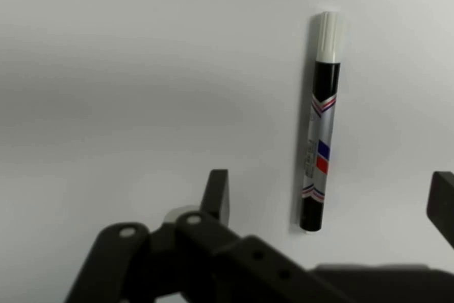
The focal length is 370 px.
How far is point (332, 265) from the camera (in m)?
0.286
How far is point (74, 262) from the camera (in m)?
0.270
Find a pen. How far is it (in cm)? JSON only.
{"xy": [330, 34], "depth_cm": 21.5}
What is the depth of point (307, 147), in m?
0.244
